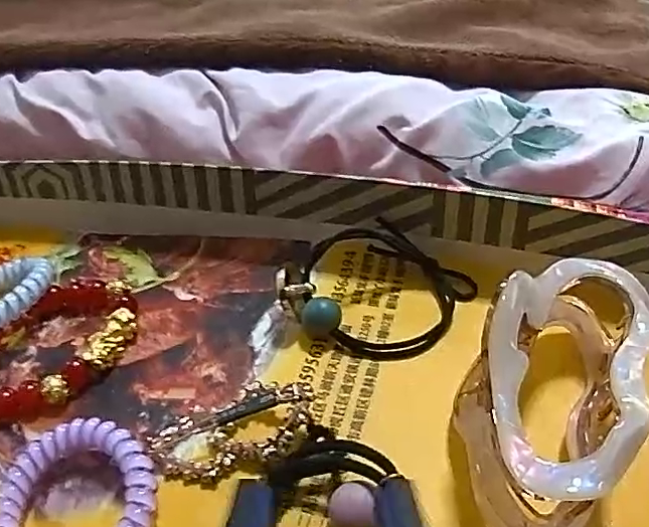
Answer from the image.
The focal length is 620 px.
| the spot at pixel (360, 39) depth value | 0.51 metres |
| the spot at pixel (633, 398) depth value | 0.13 metres |
| the spot at pixel (266, 211) depth value | 0.24 metres |
| the spot at pixel (497, 392) depth value | 0.14 metres |
| the spot at pixel (586, 62) depth value | 0.48 metres |
| the spot at pixel (253, 356) depth value | 0.20 metres |
